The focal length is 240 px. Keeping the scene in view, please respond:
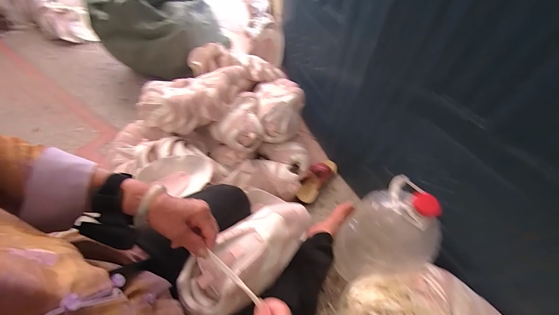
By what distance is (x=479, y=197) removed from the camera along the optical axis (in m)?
0.530

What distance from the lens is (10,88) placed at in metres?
1.194

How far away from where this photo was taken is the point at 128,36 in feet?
3.297

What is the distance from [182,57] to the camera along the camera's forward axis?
1082 mm

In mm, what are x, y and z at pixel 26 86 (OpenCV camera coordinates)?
(-1290, -359, 1204)

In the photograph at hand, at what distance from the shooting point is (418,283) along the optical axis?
57.8cm

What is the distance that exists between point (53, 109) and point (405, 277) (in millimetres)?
1569

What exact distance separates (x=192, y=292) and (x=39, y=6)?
1.954 m

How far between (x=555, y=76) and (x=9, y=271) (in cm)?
66.8

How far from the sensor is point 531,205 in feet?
1.495

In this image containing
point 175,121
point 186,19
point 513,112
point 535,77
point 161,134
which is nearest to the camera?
point 535,77

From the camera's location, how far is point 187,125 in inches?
32.96

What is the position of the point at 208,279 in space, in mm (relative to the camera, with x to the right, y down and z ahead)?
(-113, 195, 377)

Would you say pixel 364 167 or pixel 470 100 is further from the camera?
pixel 364 167

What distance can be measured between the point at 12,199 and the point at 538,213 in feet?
2.654

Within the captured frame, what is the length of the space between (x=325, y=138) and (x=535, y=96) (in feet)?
2.050

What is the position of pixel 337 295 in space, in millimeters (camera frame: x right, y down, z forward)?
(179, 426, 729)

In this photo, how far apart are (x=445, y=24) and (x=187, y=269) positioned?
2.086 ft

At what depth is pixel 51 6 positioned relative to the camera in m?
1.404

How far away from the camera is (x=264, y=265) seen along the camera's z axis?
1.360 ft

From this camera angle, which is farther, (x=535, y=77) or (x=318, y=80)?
(x=318, y=80)

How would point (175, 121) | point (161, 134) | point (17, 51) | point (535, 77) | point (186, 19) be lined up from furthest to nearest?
point (17, 51) > point (186, 19) > point (161, 134) > point (175, 121) > point (535, 77)

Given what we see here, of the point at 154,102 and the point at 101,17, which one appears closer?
the point at 154,102
